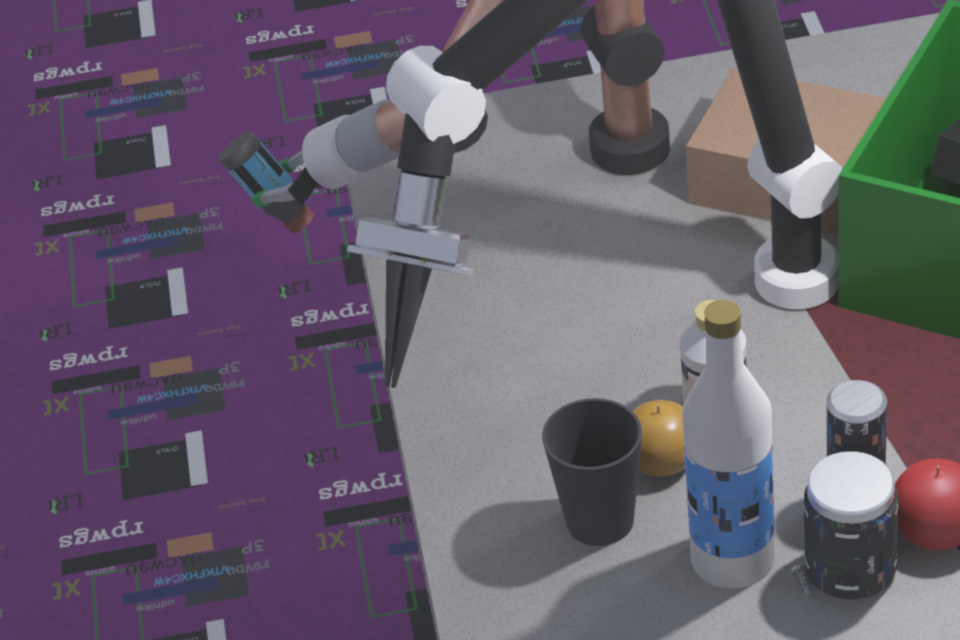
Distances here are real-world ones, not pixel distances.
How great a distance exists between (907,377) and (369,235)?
0.54 meters

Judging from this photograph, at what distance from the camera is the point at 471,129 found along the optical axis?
2.32 m

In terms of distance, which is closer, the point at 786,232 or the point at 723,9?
the point at 723,9

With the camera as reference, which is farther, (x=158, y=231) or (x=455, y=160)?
(x=158, y=231)

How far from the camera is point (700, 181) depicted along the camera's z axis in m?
2.67

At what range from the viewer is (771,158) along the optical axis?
2.45m

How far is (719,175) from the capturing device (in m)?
2.65

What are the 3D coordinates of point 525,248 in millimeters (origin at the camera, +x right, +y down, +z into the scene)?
(47, -74, 2667)

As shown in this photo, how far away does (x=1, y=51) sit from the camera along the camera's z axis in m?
4.30

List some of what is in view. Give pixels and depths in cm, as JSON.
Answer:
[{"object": "bottle", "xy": [728, 461], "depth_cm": 219.1}, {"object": "cup", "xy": [595, 467], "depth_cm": 226.7}]

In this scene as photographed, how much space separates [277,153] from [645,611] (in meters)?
1.87

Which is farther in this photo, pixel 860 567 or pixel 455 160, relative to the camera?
pixel 455 160

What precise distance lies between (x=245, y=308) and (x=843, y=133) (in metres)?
1.35

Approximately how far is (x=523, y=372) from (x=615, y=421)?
0.21 meters

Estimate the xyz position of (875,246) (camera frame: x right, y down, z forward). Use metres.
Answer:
(0.380, -0.071, 2.479)

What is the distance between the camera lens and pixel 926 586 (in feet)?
7.48

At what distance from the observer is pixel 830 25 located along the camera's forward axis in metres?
4.13

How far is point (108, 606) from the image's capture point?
3362mm
